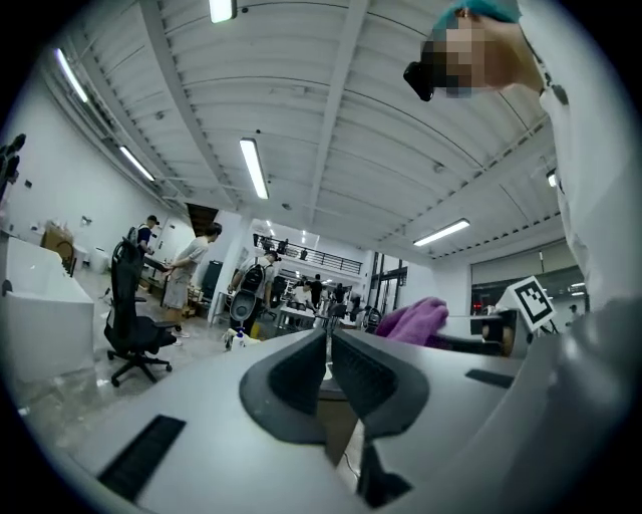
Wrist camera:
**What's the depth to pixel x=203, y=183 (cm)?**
272.4 centimeters.

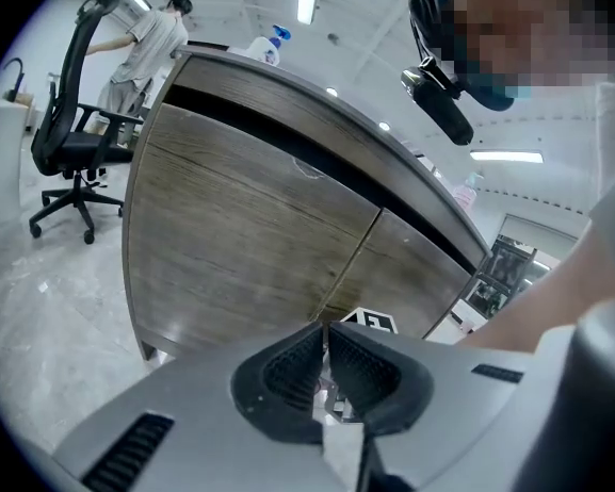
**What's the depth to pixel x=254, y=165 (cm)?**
19.0 centimeters.

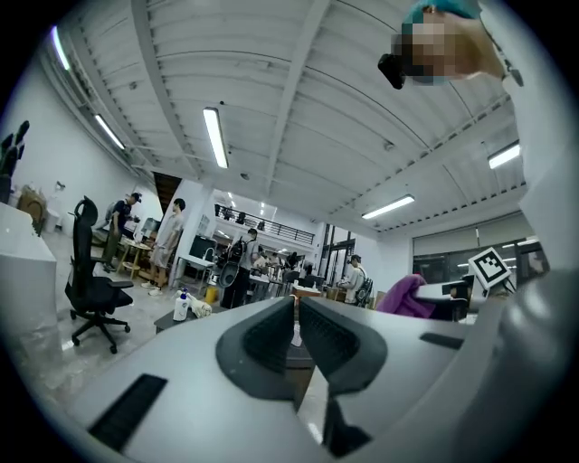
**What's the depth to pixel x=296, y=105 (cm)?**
126.5 centimeters.

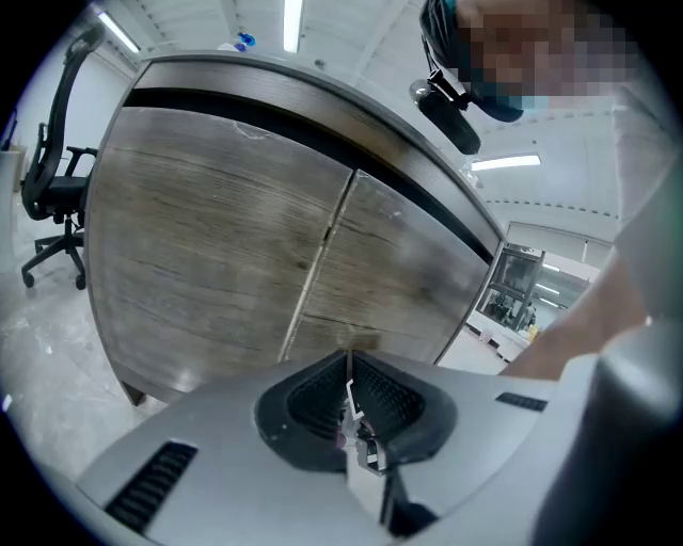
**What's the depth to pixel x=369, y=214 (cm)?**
19.5 centimeters.

